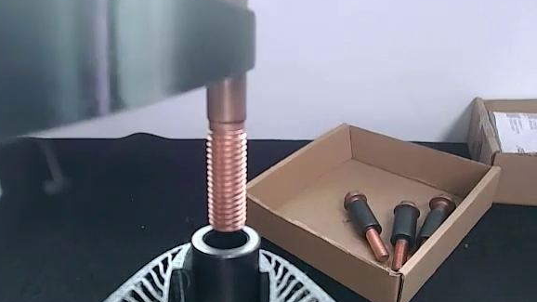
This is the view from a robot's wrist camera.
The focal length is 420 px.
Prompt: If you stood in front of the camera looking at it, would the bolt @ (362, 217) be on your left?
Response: Yes.

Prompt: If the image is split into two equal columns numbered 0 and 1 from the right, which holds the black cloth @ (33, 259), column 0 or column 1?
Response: Column 1.

